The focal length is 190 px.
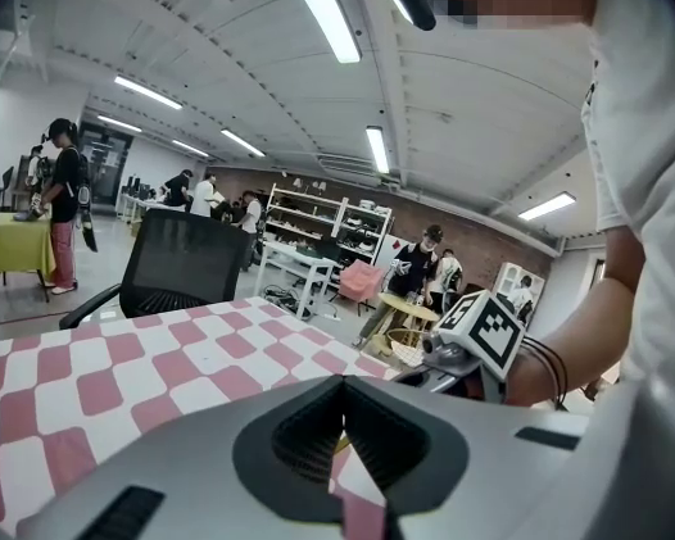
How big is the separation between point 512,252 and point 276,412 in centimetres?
515.2

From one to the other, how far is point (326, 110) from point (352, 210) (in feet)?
6.82

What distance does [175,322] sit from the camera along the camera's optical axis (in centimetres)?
35.5

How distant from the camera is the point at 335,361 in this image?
45.5cm

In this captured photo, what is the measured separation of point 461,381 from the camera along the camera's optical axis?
14.8 centimetres

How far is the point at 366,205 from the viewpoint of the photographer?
4000 millimetres

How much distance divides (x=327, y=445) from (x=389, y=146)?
3.76m

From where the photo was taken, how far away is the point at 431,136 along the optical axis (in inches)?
91.01

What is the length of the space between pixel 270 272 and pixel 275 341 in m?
3.53

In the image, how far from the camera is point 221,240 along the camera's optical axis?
745 millimetres

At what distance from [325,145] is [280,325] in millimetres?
4234

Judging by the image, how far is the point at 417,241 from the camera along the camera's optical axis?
4.09 metres

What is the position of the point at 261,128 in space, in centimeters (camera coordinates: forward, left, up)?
(348.1, 159.4, 302.1)

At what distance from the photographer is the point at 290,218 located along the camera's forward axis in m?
4.76

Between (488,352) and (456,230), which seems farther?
(456,230)

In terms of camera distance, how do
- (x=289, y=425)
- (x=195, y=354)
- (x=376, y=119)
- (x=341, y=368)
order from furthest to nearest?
(x=376, y=119), (x=341, y=368), (x=195, y=354), (x=289, y=425)

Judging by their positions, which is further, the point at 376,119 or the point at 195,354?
the point at 376,119

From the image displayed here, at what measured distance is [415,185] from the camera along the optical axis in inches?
158.20

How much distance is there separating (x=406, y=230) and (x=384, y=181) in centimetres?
116.1

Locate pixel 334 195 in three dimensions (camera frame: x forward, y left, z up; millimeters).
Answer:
(4594, 75, 1823)

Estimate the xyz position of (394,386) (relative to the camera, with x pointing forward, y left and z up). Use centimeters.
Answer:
(8.7, -2.9, -5.9)

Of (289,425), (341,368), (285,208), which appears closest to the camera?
(289,425)

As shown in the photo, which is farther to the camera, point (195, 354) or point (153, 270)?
point (153, 270)
